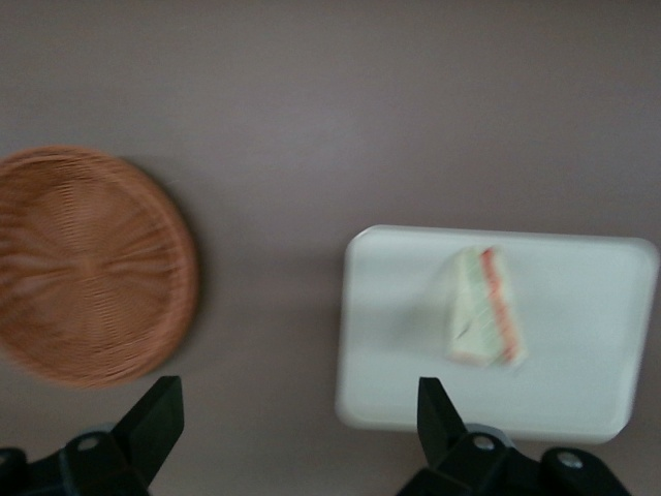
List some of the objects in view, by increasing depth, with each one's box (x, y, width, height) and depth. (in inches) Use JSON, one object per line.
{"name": "white rectangular tray", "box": [336, 226, 323, 216], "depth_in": 19.7}
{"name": "brown wicker basket", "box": [0, 146, 197, 242], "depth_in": 20.1}

